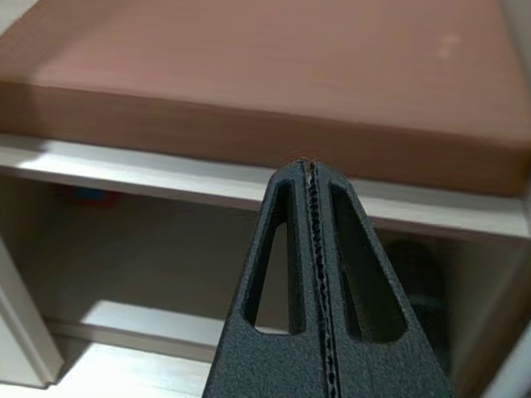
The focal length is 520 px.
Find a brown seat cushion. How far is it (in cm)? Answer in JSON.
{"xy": [209, 56], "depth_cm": 62.6}
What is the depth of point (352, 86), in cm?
58.7
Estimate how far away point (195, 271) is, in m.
0.932
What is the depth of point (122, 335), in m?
0.867
